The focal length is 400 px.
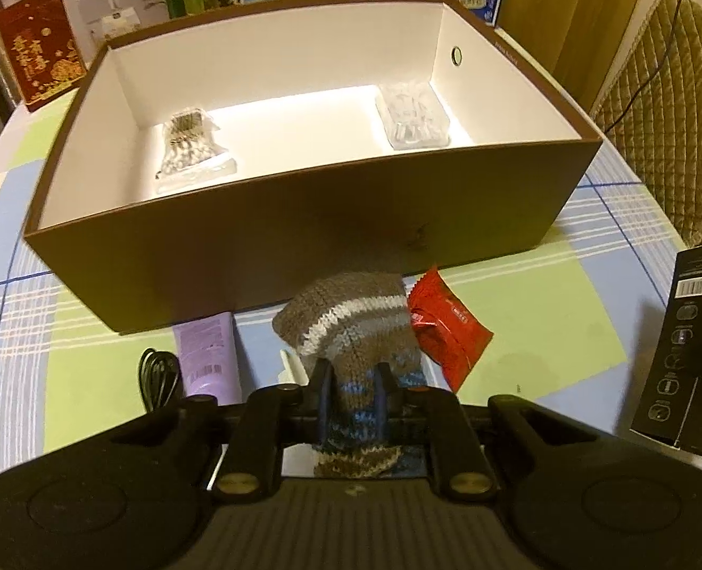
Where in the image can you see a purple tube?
(208,351)

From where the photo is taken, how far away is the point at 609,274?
0.29m

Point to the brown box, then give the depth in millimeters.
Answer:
[312,234], 214 millimeters

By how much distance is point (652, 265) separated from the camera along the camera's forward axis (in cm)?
30.0

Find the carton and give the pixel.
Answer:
(695, 357)

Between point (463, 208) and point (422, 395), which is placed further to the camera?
point (463, 208)

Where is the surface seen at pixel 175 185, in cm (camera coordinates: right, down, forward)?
(-15.4, -8.6, 31.7)

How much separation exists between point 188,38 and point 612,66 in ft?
3.24

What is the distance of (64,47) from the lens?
35.8 centimetres

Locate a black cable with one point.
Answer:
[155, 378]

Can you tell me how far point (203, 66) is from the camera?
1.069ft

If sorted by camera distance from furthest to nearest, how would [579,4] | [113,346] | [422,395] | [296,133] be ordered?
1. [579,4]
2. [296,133]
3. [113,346]
4. [422,395]

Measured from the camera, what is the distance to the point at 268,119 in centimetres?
36.7

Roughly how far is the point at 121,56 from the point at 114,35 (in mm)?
161

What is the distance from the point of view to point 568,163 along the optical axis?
0.695 feet

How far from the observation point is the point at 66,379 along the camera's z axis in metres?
0.23

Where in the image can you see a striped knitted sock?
[349,314]

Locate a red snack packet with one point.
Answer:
(445, 330)

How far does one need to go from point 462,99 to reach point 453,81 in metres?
0.03

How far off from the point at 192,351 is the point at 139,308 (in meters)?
0.05

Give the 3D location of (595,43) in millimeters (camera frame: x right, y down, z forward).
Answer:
(582, -569, 676)

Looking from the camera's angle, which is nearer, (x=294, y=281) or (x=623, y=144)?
(x=294, y=281)

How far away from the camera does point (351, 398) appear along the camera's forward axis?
0.14 metres
